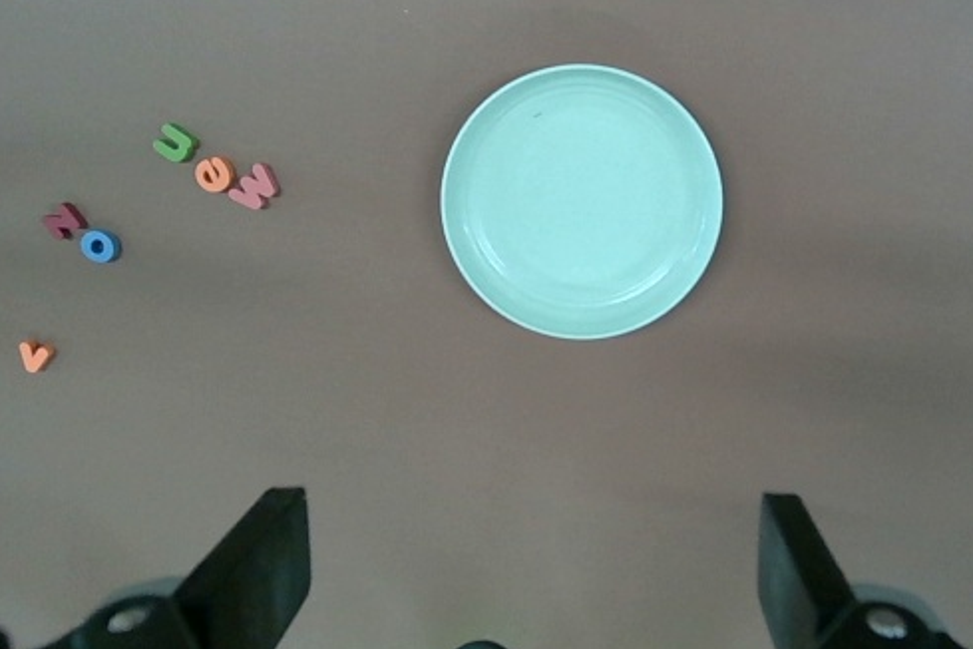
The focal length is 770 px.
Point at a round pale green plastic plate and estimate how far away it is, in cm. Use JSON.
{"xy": [580, 186], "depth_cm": 56.1}
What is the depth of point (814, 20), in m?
0.530
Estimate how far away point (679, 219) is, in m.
0.560
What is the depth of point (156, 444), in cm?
63.1
